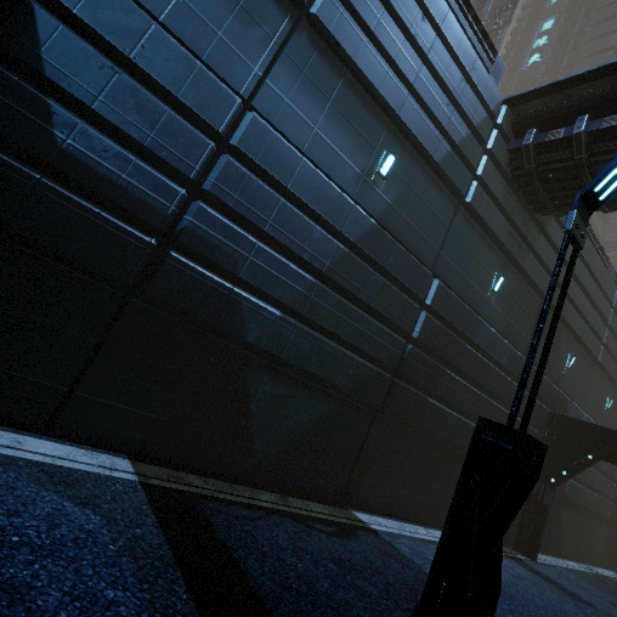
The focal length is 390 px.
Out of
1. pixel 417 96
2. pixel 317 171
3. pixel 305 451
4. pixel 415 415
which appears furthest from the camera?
pixel 415 415

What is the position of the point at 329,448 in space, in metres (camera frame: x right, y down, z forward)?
(0.50, 3.04, 8.65)

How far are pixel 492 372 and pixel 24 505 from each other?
37.1 ft

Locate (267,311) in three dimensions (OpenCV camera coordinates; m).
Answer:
(-0.72, 0.04, 7.23)

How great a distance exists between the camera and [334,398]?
28.2 ft

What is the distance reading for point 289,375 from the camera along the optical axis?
7892mm

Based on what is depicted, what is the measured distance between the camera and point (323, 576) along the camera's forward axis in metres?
5.26

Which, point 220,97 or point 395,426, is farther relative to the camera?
point 395,426

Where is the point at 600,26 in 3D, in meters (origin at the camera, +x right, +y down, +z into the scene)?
(37.19, -35.92, 44.61)

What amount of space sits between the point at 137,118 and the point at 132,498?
5150mm

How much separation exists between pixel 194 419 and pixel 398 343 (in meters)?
4.82

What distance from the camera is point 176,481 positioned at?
626 centimetres

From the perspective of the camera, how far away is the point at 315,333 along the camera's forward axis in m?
7.92

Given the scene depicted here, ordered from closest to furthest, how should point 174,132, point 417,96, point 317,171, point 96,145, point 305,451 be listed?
point 96,145 → point 174,132 → point 317,171 → point 305,451 → point 417,96

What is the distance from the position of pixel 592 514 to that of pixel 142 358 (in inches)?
861

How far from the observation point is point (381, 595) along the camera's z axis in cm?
543

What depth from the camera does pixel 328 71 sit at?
7634mm

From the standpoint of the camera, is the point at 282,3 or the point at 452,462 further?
the point at 452,462

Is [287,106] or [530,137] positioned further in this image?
[530,137]

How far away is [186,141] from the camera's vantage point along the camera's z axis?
241 inches

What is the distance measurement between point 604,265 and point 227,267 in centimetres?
1855

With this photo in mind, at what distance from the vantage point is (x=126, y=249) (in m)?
5.87

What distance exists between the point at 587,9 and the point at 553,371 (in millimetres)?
58311
